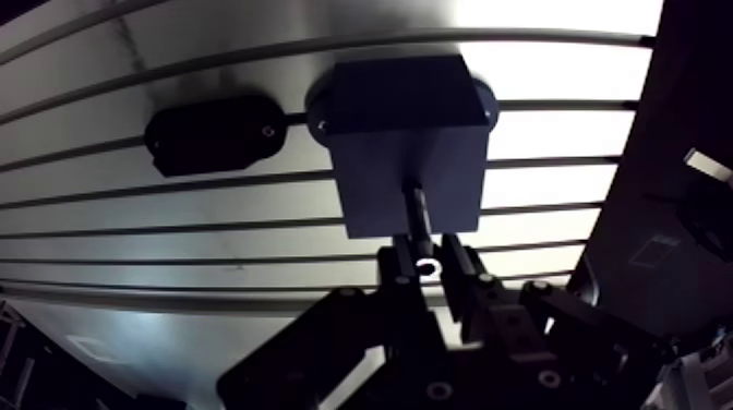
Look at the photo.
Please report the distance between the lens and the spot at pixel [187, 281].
Somewhere near 0.418 meters.
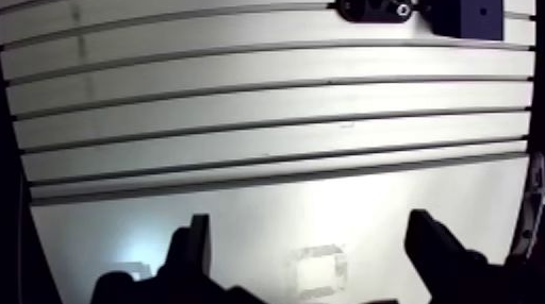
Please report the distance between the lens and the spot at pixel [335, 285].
Somewhere near 0.622 meters.
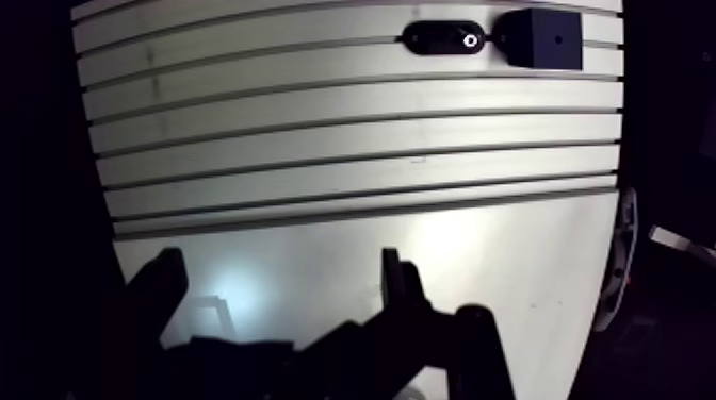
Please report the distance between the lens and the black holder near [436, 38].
Somewhere near 0.457 meters.
